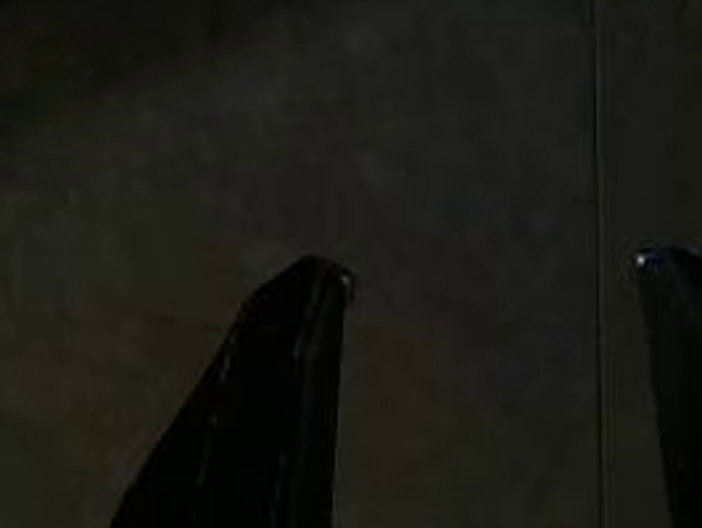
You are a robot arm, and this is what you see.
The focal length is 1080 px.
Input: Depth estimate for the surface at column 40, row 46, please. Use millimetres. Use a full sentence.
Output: The z-distance from the camera to the surface at column 40, row 46 is 273mm.
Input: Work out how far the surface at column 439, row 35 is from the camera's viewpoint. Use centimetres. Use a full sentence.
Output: The z-distance from the camera to the surface at column 439, row 35 is 33.5cm.
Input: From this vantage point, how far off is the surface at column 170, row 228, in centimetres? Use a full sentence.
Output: The surface at column 170, row 228 lies at roughly 33.0cm from the camera.
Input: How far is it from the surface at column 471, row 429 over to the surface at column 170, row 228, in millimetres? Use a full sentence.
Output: The vector from the surface at column 471, row 429 to the surface at column 170, row 228 has a length of 203mm.
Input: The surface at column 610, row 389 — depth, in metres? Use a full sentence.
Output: The z-distance from the camera to the surface at column 610, row 389 is 0.519m.
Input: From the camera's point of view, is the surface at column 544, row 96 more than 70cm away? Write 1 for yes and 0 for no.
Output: 0
